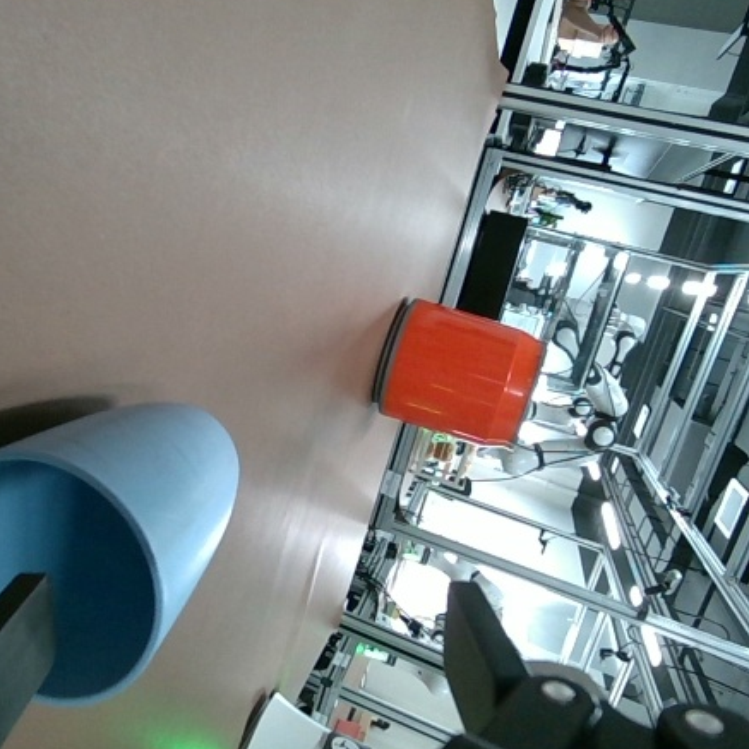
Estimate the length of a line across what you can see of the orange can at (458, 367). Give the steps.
Physical size ~ 16.6 cm
Edges: (440, 430), (474, 315)
Size in the image = sqrt((474 - 440)**2 + (430 - 315)**2) = 120 px
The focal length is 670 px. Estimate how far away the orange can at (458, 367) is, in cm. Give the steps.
Distance = focal length * physical size / size in the image = 670 * 16.6 / 120 = 92.7 cm
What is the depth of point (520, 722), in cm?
10.0
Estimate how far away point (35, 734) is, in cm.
29.7
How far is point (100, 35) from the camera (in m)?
0.205
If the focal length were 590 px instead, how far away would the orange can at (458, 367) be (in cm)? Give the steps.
Distance = focal length * physical size / size in the image = 590 * 16.6 / 120 = 81.6 cm
